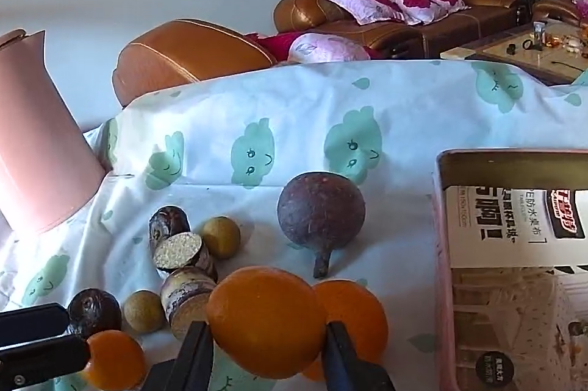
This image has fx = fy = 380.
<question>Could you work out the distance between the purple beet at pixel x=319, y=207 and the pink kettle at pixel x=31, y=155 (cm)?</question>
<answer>31.5 centimetres</answer>
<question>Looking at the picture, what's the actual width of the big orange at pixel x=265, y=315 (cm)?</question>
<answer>3.8 centimetres</answer>
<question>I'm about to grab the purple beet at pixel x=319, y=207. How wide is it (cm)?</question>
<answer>4.8 centimetres</answer>
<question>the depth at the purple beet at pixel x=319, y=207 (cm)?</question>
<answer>19.9 centimetres</answer>
